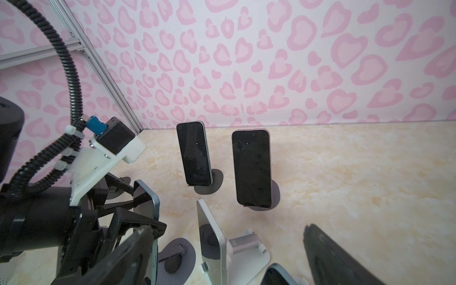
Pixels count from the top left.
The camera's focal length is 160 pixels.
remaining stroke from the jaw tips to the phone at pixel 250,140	7.9 inches
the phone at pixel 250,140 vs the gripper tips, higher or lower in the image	Higher
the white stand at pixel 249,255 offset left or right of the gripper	Right by 1.7 inches
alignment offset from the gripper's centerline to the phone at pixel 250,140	Right by 1.9 inches, then down by 1.6 inches
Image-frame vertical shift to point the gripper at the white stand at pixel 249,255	Down
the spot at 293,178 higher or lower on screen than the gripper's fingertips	Higher
